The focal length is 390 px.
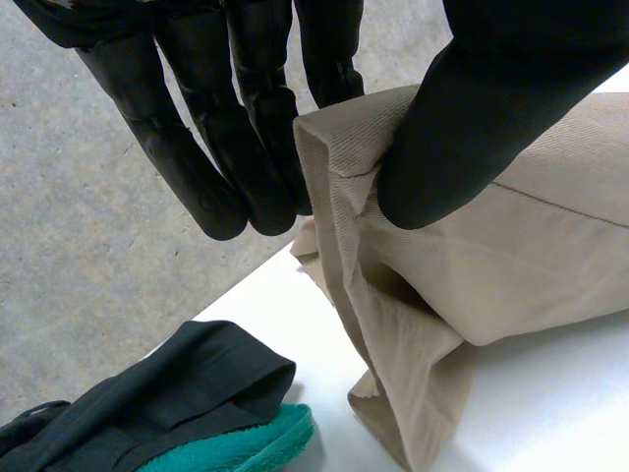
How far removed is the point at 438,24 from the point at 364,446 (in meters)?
0.730

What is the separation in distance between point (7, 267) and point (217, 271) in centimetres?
27.7

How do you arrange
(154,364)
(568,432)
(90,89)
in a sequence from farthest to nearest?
(90,89)
(154,364)
(568,432)

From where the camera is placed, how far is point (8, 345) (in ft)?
1.692

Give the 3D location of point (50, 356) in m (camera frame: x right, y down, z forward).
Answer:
(-0.374, 0.166, 0.540)

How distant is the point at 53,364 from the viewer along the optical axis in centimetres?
54.4

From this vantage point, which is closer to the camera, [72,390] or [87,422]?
[87,422]

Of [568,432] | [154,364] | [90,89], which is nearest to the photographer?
[568,432]

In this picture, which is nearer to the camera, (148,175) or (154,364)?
(154,364)

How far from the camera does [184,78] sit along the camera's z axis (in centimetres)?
11.6

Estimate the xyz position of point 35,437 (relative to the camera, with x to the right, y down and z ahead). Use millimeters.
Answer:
(-223, 158, 305)

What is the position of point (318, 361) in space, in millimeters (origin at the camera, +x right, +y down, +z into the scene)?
(3, 116, 367)

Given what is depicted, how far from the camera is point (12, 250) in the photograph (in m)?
0.501

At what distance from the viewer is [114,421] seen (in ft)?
0.915

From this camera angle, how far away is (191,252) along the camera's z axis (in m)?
0.604

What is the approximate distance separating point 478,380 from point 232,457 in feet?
0.569

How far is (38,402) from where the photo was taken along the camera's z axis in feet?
1.771

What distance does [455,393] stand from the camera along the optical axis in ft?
0.835

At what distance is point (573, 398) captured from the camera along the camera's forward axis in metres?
0.229

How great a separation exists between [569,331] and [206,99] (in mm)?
275

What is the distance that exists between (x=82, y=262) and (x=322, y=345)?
0.377m

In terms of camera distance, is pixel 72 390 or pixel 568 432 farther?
pixel 72 390

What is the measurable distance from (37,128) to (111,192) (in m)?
0.114
